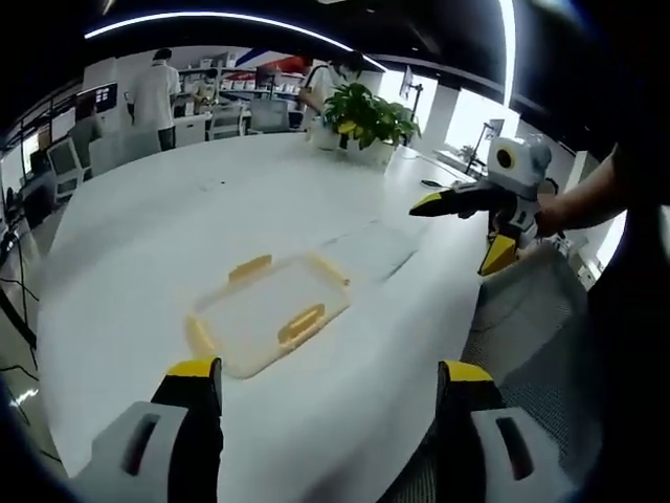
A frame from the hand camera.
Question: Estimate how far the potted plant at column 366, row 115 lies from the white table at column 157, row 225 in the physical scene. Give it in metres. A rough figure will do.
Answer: About 0.74 metres.

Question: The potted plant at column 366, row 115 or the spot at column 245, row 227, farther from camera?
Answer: My answer is the potted plant at column 366, row 115.

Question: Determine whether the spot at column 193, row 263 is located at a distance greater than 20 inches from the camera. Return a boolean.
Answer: false

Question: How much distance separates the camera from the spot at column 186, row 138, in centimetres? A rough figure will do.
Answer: Estimated at 224 centimetres.

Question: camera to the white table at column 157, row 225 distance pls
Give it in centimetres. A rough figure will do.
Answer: 31 centimetres from the camera.

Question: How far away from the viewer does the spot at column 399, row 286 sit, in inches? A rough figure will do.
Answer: I'd say 13 inches.

